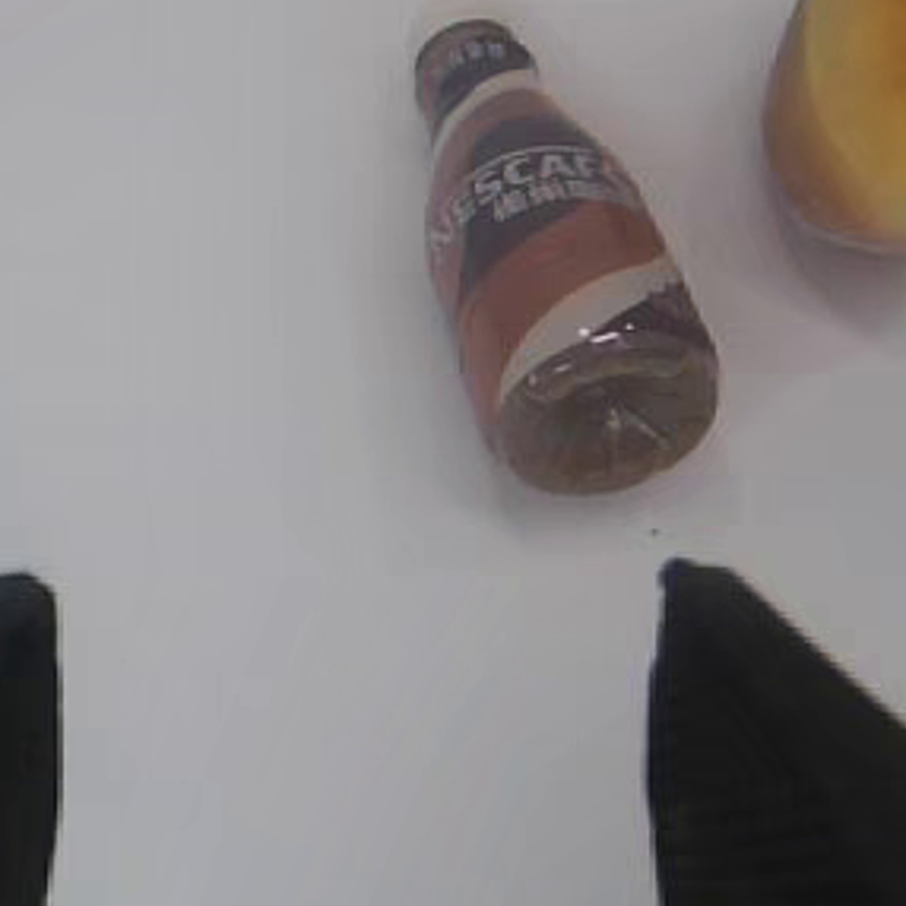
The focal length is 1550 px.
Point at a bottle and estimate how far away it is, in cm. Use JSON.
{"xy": [552, 258], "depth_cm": 36.7}
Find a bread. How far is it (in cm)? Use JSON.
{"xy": [891, 74], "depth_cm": 39.5}
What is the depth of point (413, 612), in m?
0.38
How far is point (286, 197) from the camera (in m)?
0.46
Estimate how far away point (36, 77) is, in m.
0.50
